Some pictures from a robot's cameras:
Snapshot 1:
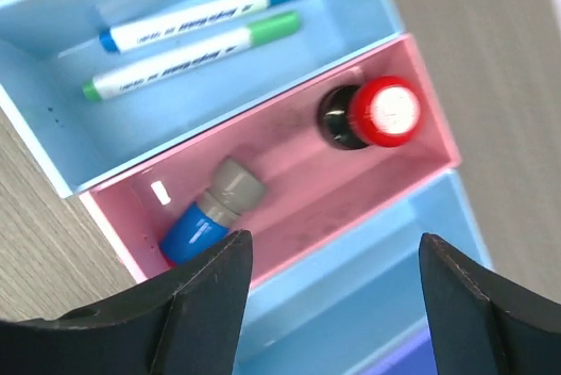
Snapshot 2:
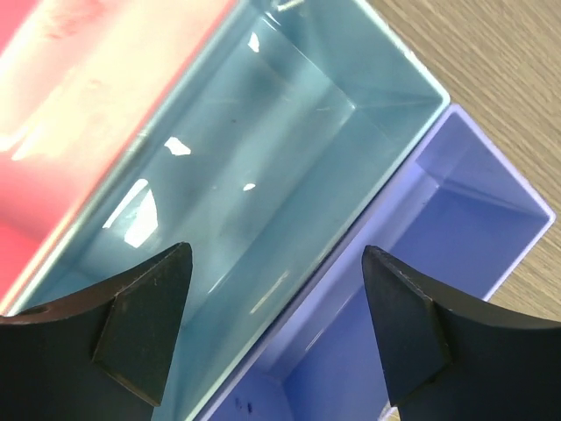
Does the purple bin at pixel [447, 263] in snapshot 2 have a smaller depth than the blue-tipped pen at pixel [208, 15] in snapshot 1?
Yes
